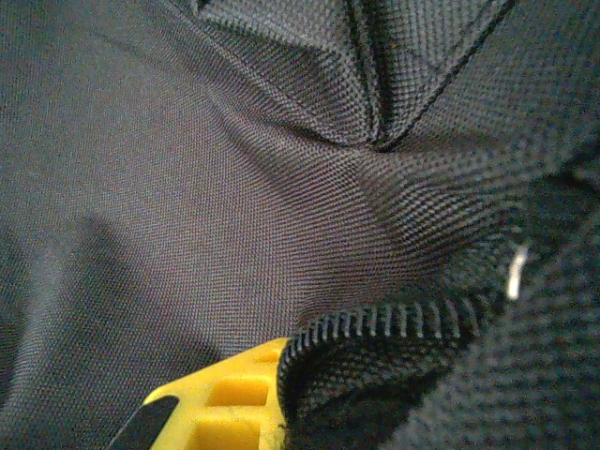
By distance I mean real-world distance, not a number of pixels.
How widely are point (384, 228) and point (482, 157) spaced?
34 mm

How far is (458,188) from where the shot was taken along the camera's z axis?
0.238ft

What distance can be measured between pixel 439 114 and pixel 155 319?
0.122 m

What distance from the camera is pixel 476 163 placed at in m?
0.067

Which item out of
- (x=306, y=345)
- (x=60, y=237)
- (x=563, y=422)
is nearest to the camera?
(x=563, y=422)

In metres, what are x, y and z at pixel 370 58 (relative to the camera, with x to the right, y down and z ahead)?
(0.020, -0.044, 0.097)

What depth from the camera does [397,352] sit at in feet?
0.189

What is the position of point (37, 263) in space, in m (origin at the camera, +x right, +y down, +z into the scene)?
(-0.116, 0.018, 0.162)

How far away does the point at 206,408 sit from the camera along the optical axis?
2.38 inches

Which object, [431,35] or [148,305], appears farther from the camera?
[148,305]

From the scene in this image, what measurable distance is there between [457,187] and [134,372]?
12.8cm

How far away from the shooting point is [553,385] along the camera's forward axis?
1.55 inches

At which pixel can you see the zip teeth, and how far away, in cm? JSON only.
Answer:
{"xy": [394, 323], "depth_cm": 5.7}

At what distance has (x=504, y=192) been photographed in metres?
0.063

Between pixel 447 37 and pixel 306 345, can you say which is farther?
pixel 447 37

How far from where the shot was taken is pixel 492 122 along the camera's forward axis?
81 millimetres

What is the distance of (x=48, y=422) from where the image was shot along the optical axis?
0.128 meters

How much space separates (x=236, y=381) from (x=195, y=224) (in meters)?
0.082
